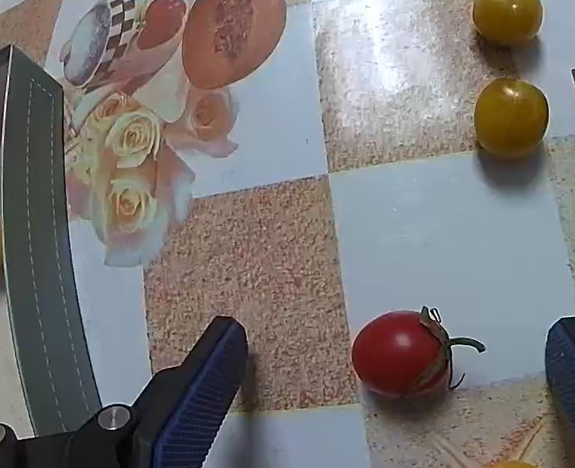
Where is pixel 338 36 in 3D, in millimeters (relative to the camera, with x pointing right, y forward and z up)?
(15, 146, 65)

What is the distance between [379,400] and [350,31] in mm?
115

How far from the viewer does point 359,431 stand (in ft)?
0.390

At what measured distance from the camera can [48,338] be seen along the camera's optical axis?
130 millimetres

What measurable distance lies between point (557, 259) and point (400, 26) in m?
0.090

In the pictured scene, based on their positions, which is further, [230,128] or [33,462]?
[230,128]

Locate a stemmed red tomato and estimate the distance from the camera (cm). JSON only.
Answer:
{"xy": [402, 354], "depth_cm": 10.3}

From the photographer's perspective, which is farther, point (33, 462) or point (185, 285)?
point (185, 285)

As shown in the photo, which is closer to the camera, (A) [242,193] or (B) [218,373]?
(B) [218,373]

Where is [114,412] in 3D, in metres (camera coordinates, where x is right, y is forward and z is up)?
(-0.036, 0.084, -0.035)

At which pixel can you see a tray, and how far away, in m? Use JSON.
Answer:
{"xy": [35, 210], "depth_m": 0.142}

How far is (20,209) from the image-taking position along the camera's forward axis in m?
0.134

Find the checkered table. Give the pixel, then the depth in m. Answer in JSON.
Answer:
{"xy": [414, 241], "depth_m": 0.125}

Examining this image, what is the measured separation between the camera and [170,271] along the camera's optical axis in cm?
14.4

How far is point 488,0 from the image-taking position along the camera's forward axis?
117 millimetres

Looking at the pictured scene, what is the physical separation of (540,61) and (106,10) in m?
0.179

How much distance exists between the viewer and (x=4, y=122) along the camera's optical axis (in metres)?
0.134

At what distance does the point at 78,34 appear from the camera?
0.604 feet

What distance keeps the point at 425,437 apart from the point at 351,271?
50 mm

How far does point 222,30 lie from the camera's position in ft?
0.524
